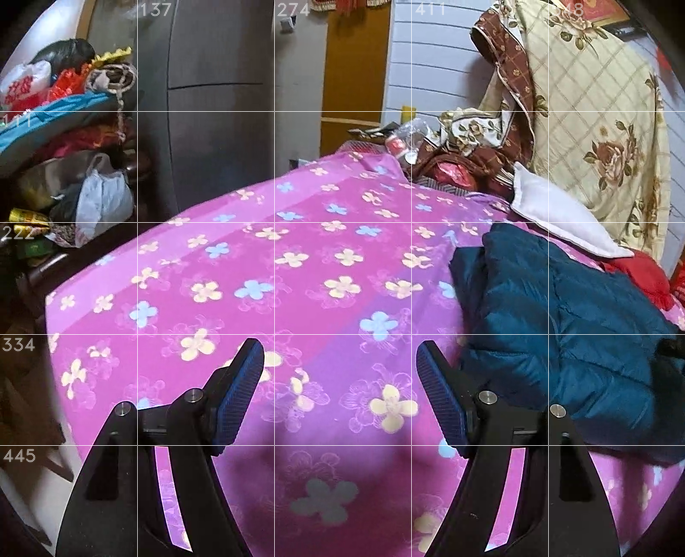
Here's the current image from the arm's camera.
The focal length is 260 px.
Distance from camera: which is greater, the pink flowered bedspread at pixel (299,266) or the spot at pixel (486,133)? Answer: The spot at pixel (486,133).
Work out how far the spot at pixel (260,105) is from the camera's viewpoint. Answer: Approx. 1061 mm.
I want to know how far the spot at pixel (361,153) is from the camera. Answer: Approx. 791 mm.
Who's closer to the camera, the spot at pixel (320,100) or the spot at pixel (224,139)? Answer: The spot at pixel (224,139).
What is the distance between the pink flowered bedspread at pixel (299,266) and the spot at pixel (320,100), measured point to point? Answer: Approx. 1274 mm.
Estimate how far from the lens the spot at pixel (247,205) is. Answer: Approx. 491 mm.
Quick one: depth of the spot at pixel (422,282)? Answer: Approx. 317 mm.
